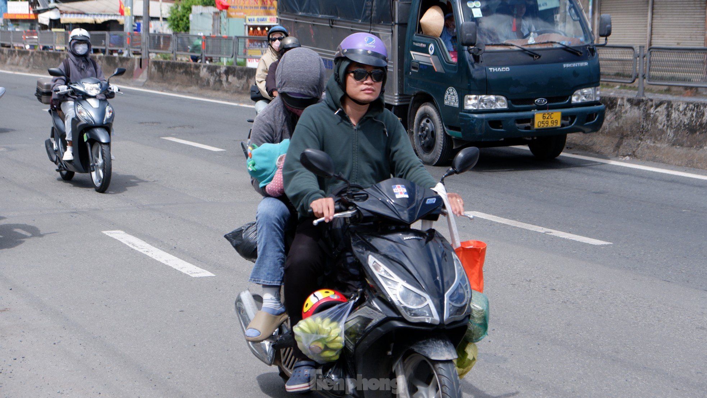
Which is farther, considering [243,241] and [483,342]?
[483,342]

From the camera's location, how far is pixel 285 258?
3.58 meters

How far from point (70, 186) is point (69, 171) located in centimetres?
23

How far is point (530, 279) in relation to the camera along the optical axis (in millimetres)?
5797

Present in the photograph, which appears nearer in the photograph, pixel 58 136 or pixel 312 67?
pixel 312 67

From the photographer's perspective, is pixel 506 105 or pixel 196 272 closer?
pixel 196 272

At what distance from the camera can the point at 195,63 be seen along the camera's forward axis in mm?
22688

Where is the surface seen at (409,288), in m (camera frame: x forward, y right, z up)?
(2.86, 0.20, -0.32)

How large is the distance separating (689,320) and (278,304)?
2729 mm

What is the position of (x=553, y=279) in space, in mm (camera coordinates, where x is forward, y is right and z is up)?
(5793, 1444, -576)

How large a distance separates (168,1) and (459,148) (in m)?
57.2

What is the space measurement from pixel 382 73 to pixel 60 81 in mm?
6947

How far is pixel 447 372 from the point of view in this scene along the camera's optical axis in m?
2.84

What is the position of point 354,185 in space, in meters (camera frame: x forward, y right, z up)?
(3.17, 0.00, 0.05)

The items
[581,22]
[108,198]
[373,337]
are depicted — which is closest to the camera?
[373,337]

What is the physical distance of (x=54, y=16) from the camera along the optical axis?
2167 inches

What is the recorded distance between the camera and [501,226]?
7.46m

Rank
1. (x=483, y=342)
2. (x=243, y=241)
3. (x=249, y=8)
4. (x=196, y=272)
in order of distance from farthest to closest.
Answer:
(x=249, y=8), (x=196, y=272), (x=483, y=342), (x=243, y=241)

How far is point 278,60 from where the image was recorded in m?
9.16

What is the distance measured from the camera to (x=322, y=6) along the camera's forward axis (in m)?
14.0

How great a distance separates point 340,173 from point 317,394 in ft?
4.12

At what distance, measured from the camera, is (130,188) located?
9.37 m

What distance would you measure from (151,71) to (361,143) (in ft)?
72.8
